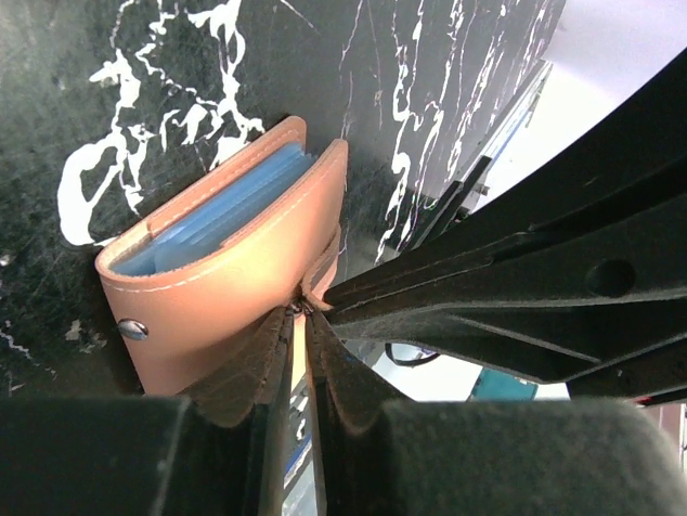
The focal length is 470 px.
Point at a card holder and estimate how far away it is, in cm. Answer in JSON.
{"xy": [215, 261], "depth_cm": 10.2}
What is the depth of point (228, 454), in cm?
4.6
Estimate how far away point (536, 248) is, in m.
0.12
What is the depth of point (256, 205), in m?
0.12
